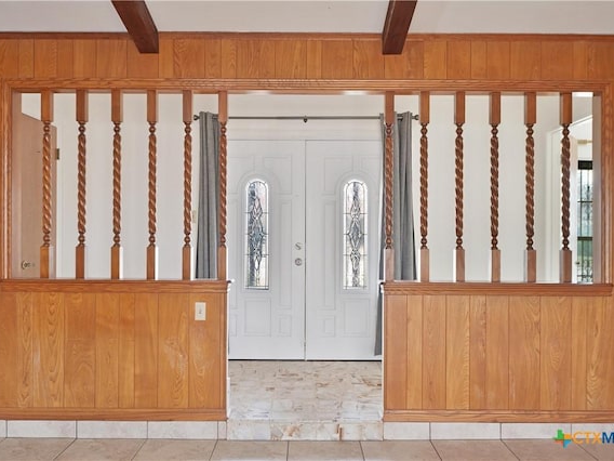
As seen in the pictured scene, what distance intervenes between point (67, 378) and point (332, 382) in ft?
6.22

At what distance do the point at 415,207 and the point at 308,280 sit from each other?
1.15 m

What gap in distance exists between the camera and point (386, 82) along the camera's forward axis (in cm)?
341

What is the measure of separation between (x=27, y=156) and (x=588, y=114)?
4.23 m

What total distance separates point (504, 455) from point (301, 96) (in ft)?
10.2

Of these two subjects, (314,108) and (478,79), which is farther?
(314,108)

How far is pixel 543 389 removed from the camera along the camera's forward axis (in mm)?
3424

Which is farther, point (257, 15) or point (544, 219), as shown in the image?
point (544, 219)

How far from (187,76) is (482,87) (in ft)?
5.54

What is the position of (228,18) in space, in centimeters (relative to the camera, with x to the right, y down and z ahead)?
(-42, -114, 321)

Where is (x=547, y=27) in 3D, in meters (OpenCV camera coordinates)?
(1.33, -1.12, 3.30)

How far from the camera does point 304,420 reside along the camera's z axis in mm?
3443

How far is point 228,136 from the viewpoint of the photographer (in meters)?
5.23

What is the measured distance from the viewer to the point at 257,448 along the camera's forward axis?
3.26 meters

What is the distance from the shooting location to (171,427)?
3.39 m

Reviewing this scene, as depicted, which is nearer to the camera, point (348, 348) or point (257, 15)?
point (257, 15)

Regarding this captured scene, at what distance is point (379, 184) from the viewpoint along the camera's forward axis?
529 centimetres

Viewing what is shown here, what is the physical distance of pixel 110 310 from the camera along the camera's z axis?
3.40 meters

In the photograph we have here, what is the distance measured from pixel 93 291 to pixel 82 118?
3.30 feet

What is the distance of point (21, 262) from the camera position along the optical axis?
3.82 meters

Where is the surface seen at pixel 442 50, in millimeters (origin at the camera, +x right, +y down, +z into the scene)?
(775, -1028, 3416)
